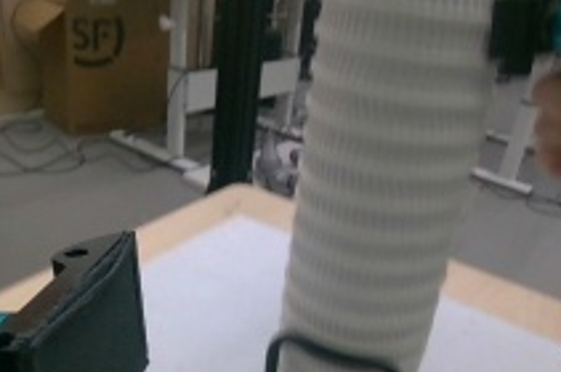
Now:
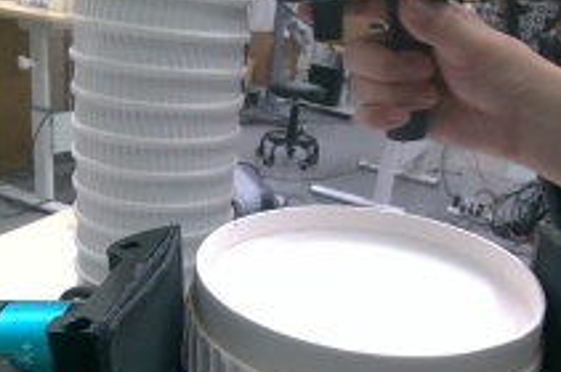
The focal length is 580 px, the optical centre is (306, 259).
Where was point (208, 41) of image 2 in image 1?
[464, 108]
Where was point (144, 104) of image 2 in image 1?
[390, 172]
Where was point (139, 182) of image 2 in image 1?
[371, 244]
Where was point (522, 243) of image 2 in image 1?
out of view
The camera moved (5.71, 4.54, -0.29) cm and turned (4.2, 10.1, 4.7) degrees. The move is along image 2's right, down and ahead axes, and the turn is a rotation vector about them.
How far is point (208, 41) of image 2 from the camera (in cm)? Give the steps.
Match in image 1: (464, 108)
Lens distortion: small
Without the rotation = (464, 108) rotated by (-4.2, -10.1, -4.7) degrees = (346, 149)
Parallax in x = 346 - 208 = 138 px
Pixels from centre = 346 - 306 = 40 px
Depth = (focal length * move right - pixels from centre * move ahead) / parallax = (580 * 5.71 - 40 * (-0.29)) / 138 = (3311.8 - (-11.6)) / 138 = 3323.4 / 138 = 24.1 cm
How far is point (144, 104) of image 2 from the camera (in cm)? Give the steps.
Match in image 1: (390, 172)
Lens distortion: small
Without the rotation = (390, 172) rotated by (-4.2, -10.1, -4.7) degrees = (281, 213)
Parallax in x = 281 - 144 = 137 px
Pixels from centre = 281 - 306 = -25 px
Depth = (focal length * move right - pixels from centre * move ahead) / parallax = (580 * 5.71 - (-25) * (-0.29)) / 137 = (3311.8 - 7.25) / 137 = 3304.55 / 137 = 24.1 cm
